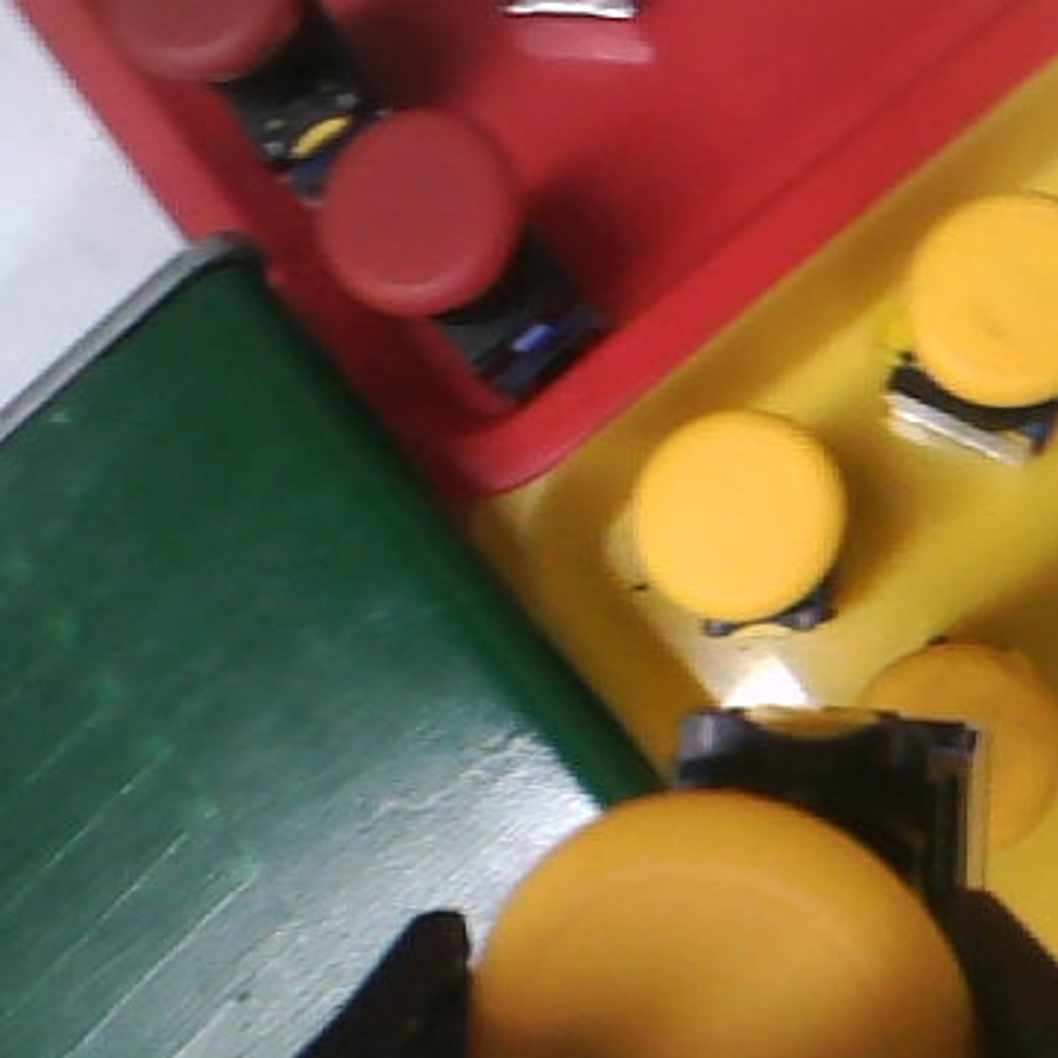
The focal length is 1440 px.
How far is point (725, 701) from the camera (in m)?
0.329
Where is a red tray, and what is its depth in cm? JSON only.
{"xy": [693, 142], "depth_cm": 33.8}
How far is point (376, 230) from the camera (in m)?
0.266
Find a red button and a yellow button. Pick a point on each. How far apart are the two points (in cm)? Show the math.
Red button: pixel (420, 215), depth ≈ 26.5 cm
Yellow button: pixel (1012, 282), depth ≈ 25.7 cm
Offset in the image plane ≈ 10.8 cm
Depth offset = 26.5 - 25.7 = 0.8 cm
Total distance = √(offset in the image plane² + depth offset²) = √(10.8² + 0.8²) = 10.8 cm
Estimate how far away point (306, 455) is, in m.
0.275
